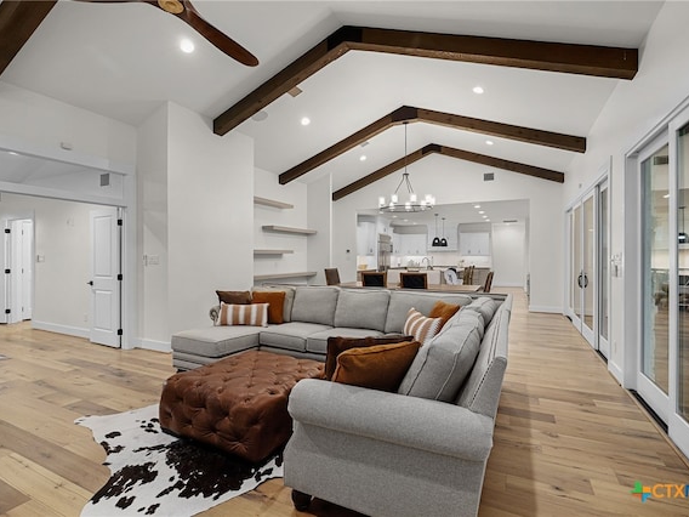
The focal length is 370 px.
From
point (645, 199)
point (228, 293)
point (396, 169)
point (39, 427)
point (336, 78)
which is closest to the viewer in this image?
point (39, 427)

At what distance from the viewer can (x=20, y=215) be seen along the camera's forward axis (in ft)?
22.2

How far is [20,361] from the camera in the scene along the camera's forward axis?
446 centimetres

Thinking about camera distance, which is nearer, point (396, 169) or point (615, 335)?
point (615, 335)

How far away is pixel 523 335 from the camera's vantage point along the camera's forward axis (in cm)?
574

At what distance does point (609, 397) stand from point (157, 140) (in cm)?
585

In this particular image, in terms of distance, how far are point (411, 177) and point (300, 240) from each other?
130 inches

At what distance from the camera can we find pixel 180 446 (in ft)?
7.98

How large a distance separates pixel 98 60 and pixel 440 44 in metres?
3.62

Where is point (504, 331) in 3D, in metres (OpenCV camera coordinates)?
(0.87, 0.40, 2.00)

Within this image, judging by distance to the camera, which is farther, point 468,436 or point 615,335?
point 615,335

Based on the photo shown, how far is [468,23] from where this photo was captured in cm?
352

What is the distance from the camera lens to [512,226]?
1346 cm

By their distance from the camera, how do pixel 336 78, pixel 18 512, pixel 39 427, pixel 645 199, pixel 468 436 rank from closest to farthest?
pixel 468 436
pixel 18 512
pixel 39 427
pixel 645 199
pixel 336 78

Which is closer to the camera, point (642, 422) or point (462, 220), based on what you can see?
point (642, 422)

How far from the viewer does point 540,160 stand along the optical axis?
7235 millimetres

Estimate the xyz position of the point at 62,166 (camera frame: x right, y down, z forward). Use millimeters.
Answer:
(-3499, -1137, 4564)

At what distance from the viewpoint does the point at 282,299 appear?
4323mm

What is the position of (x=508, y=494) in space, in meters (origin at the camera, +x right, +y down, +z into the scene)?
(0.87, 1.25, 1.94)

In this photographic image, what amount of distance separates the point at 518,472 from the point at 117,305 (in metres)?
5.25

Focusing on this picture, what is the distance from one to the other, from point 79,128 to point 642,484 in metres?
6.24

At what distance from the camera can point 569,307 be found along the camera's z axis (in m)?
7.24

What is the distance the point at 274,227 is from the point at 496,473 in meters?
6.01
